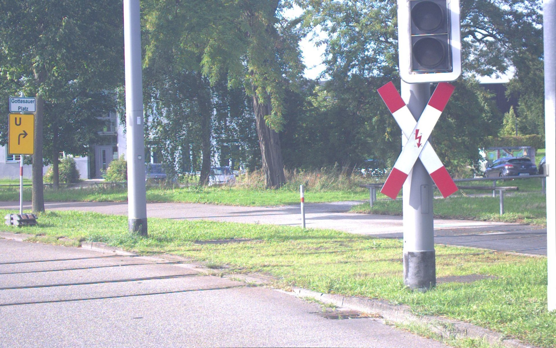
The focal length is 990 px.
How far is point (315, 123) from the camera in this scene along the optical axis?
4259 centimetres

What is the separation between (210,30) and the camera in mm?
26057

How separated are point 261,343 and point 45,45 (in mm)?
15798

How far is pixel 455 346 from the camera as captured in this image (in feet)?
26.0

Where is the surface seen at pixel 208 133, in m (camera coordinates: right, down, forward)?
(-2.72, -1.49, 40.25)

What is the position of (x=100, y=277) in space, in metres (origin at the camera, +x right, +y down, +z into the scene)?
(-2.33, 1.41, 13.16)

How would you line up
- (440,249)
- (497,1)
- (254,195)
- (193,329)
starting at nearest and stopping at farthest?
(193,329)
(440,249)
(254,195)
(497,1)

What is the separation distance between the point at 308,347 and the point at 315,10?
2996cm

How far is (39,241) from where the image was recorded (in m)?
19.4

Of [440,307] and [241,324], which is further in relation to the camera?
[440,307]

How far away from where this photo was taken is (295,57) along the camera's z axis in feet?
118

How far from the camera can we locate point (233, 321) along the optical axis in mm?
9398

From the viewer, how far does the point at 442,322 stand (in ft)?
28.2

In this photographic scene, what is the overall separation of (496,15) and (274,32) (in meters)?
11.8

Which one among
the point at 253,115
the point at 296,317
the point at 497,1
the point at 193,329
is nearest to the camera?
the point at 193,329

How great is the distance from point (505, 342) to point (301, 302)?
3350 millimetres

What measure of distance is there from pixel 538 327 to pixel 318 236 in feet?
35.1

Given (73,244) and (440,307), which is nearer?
(440,307)

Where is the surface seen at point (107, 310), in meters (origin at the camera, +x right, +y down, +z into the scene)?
(-1.74, 1.43, 10.20)

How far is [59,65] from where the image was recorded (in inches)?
878

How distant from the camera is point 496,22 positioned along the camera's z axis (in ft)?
126

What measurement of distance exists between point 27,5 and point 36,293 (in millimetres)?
12653
